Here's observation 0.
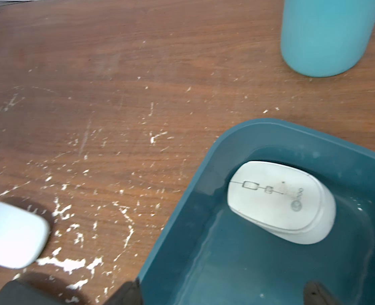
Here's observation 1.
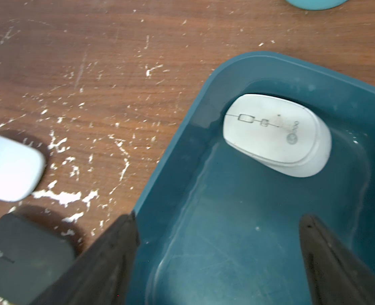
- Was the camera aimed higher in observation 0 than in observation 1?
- yes
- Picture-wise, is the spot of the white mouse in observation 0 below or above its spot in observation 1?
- below
